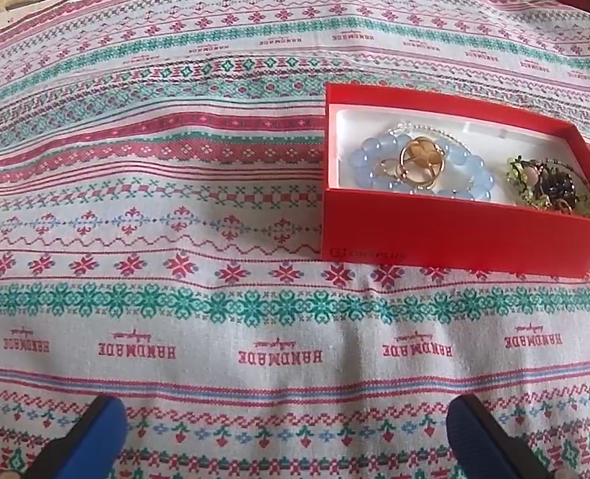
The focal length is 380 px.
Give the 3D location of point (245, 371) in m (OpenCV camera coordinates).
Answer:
(-0.023, 0.062, 0.172)

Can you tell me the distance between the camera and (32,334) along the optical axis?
0.549 ft

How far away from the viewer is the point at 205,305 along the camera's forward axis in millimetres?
187

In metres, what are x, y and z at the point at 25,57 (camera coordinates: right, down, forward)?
(-0.339, -0.251, 0.362)

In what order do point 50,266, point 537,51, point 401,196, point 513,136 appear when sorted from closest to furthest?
point 401,196
point 50,266
point 513,136
point 537,51

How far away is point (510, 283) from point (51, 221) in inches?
11.11

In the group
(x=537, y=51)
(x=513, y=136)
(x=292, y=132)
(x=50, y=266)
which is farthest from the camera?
(x=537, y=51)

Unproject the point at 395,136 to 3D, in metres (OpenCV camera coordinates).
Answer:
(0.056, -0.059, 0.207)

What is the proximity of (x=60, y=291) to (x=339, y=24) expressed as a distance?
1.140ft

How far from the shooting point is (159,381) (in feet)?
0.537

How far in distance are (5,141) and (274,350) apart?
0.325 m

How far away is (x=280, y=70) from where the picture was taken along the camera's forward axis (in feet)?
0.960

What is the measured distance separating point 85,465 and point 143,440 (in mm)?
84

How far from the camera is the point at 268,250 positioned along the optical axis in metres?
0.217

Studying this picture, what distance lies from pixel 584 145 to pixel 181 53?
0.359m

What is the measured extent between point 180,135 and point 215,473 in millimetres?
217

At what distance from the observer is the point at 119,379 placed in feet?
0.531

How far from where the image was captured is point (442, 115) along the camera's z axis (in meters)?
0.225

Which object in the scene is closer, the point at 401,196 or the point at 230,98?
the point at 401,196

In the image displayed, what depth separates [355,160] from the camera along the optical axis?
19.8 centimetres

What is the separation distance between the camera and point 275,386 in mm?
170

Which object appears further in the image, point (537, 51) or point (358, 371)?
point (537, 51)

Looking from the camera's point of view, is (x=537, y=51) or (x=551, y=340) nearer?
(x=551, y=340)
